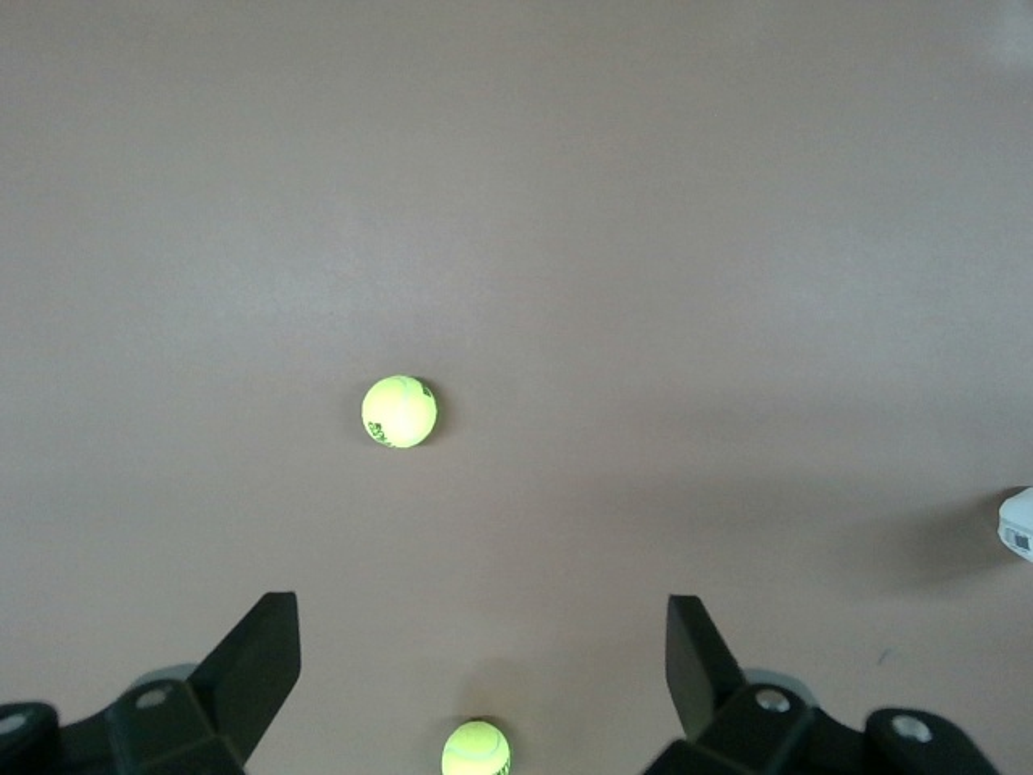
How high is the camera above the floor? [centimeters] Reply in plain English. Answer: The lens's height over the floor is 61.3 centimeters.
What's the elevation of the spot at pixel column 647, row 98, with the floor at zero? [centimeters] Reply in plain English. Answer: The spot at pixel column 647, row 98 is 0.0 centimeters above the floor.
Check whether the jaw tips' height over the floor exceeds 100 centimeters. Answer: No
